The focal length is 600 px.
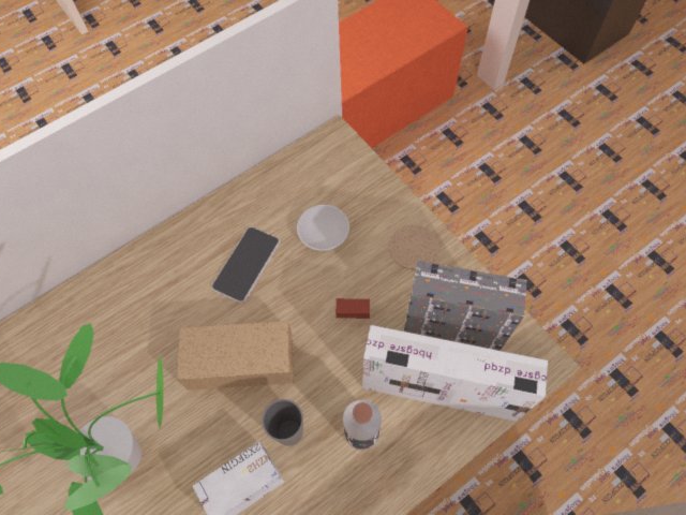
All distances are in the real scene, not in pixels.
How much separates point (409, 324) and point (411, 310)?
6.5 centimetres

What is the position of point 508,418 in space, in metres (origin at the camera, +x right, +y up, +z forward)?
(0.289, -0.281, 1.049)

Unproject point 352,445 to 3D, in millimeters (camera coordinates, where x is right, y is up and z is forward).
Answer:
(16, -322, 1027)

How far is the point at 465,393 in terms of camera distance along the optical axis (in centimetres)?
96.3

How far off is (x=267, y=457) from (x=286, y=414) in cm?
9.3

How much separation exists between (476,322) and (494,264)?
1.300m

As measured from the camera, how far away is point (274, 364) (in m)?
1.029

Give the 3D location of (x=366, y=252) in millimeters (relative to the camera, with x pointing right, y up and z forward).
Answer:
(46, 10, 1205)

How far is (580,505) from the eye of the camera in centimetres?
185.2

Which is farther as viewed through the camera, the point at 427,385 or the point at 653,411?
the point at 653,411

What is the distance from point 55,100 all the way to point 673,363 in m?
2.666

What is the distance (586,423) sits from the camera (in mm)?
1960

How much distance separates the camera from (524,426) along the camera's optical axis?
1960 millimetres

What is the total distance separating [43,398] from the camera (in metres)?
0.757

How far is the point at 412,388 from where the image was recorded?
1.012 m

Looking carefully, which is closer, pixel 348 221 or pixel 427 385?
pixel 427 385

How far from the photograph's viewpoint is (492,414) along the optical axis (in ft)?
3.434

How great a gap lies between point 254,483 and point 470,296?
0.445 metres

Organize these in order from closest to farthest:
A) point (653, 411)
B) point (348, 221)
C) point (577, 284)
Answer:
point (348, 221) < point (653, 411) < point (577, 284)

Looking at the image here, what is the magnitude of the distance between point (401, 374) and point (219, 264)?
45.6cm

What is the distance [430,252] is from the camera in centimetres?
119.7

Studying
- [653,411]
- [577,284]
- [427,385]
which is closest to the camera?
[427,385]
